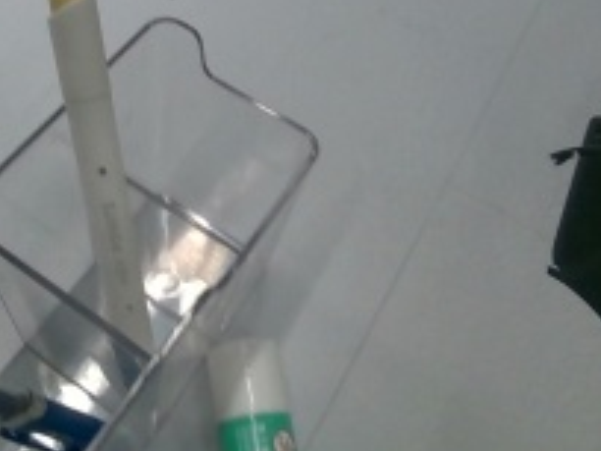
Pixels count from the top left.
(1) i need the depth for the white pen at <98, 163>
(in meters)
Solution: 0.165 m.
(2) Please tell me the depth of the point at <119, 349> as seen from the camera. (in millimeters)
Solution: 149 mm.
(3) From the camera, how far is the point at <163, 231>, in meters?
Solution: 0.261 m.
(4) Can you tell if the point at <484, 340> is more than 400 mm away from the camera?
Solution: No.
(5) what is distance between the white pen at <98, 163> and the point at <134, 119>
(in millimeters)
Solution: 47 mm.
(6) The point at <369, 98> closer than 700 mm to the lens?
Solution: Yes.
